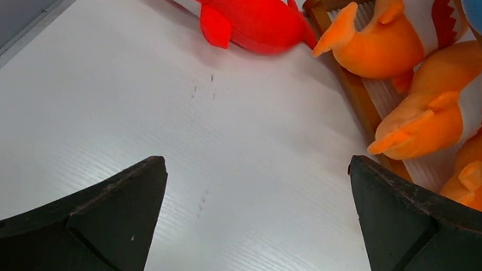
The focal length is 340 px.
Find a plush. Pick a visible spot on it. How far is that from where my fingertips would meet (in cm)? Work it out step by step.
Where the fingertips would meet: at (257, 162), depth ≈ 14.9 cm
Plush: at (455, 95), depth ≈ 32.0 cm
Forward = object depth − fingertip depth = 32.0 − 14.9 = 17.1 cm
Right of the fingertips ≈ 18.4 cm
Down from the fingertips ≈ -4.5 cm
Total distance = √(forward² + right² + down²) = √(17.1² + 18.4² + (-4.5)²) = 25.5 cm
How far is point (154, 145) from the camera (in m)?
0.31
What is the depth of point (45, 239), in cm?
7.2
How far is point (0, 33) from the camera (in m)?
0.31
